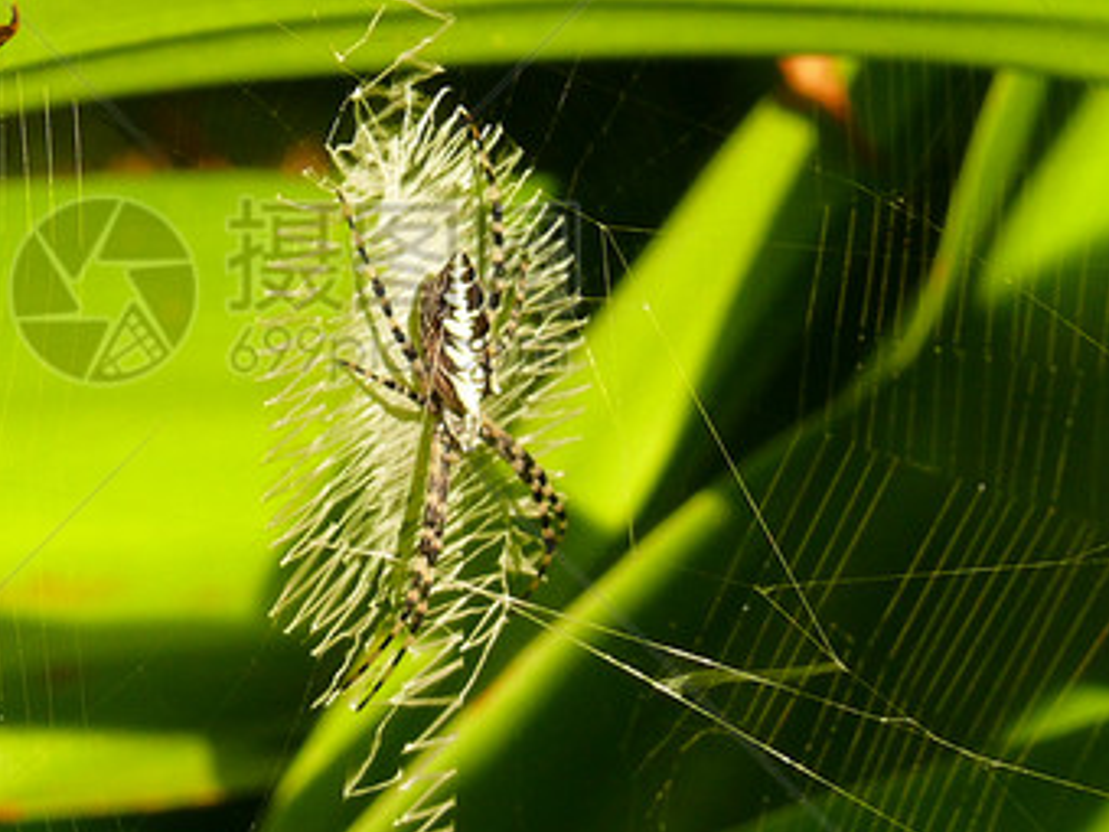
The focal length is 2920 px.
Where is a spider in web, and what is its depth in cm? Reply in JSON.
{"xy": [451, 393], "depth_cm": 21.1}
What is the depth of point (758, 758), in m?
0.172
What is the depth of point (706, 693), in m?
0.174
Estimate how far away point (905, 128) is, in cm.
18.7
